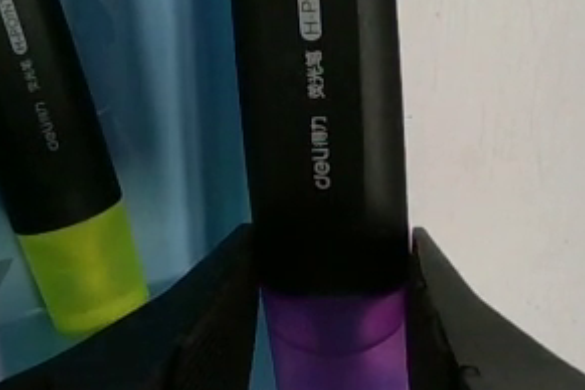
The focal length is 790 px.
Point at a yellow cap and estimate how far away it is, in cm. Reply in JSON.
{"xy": [85, 264], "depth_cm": 20.0}
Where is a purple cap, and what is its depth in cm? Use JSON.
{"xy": [338, 352], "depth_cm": 13.9}
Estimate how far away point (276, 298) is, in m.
0.14
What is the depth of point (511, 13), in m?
0.27
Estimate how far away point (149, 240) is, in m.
0.23
